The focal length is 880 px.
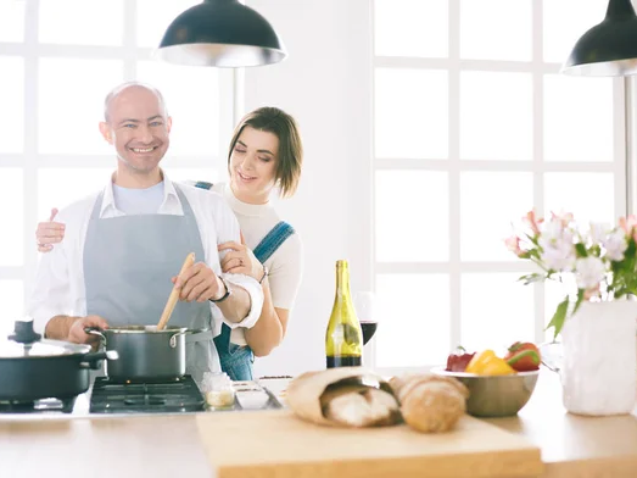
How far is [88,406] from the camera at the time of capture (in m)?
1.81

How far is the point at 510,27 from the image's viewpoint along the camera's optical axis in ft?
14.9

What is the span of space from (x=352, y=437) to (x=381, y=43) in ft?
10.7

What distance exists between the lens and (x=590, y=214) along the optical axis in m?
4.66

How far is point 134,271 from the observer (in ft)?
8.55

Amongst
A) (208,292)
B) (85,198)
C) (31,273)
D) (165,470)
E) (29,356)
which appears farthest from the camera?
(31,273)

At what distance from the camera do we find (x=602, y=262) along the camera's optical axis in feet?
5.70

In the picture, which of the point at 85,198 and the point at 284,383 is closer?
the point at 284,383

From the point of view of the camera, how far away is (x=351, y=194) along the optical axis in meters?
4.09

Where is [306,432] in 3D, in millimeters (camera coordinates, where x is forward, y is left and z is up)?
(1519, 21, -334)

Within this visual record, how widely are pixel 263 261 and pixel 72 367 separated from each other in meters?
1.48

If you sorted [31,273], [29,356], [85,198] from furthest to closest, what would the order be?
[31,273]
[85,198]
[29,356]

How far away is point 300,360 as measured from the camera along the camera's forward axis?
3.99 meters

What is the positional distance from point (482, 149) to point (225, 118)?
1.37 meters

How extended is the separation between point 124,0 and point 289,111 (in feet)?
2.98

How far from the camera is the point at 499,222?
4611 millimetres

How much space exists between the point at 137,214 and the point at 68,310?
1.15 feet

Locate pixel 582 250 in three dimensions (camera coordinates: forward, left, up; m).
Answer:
(1.73, -0.52, -0.02)

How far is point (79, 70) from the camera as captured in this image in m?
4.08

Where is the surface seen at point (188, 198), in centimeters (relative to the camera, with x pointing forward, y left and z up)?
(276, 41, 13)

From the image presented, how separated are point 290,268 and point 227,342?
38 cm

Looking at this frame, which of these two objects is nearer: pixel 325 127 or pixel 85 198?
pixel 85 198

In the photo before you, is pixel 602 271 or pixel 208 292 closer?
pixel 602 271
